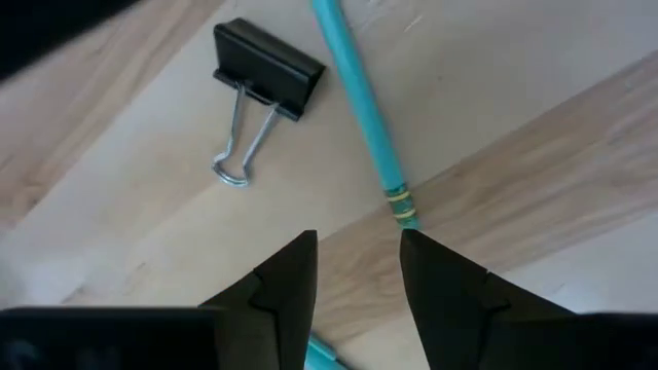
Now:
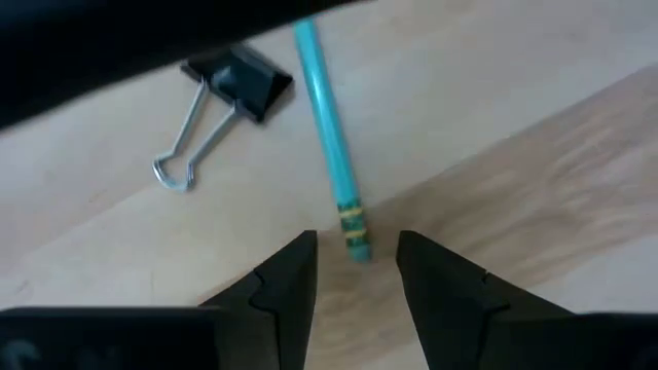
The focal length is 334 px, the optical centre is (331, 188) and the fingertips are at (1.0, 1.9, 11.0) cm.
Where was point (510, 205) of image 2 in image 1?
[564, 168]
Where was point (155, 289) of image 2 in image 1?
[235, 271]
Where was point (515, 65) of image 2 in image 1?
out of view
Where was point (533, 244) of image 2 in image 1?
[588, 201]
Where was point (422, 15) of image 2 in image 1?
out of view
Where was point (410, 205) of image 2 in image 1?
[458, 178]
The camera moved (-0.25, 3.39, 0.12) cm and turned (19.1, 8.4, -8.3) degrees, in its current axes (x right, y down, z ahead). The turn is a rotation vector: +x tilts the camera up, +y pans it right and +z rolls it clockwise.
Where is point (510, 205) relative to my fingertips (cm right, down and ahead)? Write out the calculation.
Match in image 1: (564, 168)
Lens distortion: small
Without the rotation = (564, 168) rotated by (-19.1, -8.4, 8.3) degrees = (499, 308)
Disparity in y = 308 - 205 = 103 px
Pixels from centre = 308 - 188 = 120 px
Depth = (focal length × move down - pixels from centre × move ahead) / disparity = (334 × 3.39 - 120 × 0.12) / 103 = (1132.26 - 14.4) / 103 = 1117.86 / 103 = 10.9 cm
Right of the camera = (x - centre x) × depth / focal length = (510 - 331) × 10.9 / 334 = 5.8 cm
Down from the camera = (y - centre y) × depth / focal length = (205 - 188) × 10.9 / 334 = 0.6 cm
Offset = (right, down, depth) - fingertips = (5.8, 0.6, 10.9) - (1.0, 1.9, 11.0) = (4.8, -1.3, -0.1) cm
Is that point where the fingertips would close? maybe
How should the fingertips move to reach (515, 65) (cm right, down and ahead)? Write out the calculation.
Match in image 1: out of view, so can't triangulate
Depth by eye ≈ 10.7 cm
Right of the camera = (x - centre x) × depth / focal length = (515 - 331) × 10.7 / 334 = 5.9 cm
Down from the camera = (y - centre y) × depth / focal length = (65 - 188) × 10.7 / 334 = -3.9 cm
Offset = (right, down, depth) - fingertips = (5.9, -3.9, 10.7) - (1.0, 1.9, 11.0) = (4.9, -5.8, -0.3) cm
Is that point where the fingertips would close? no
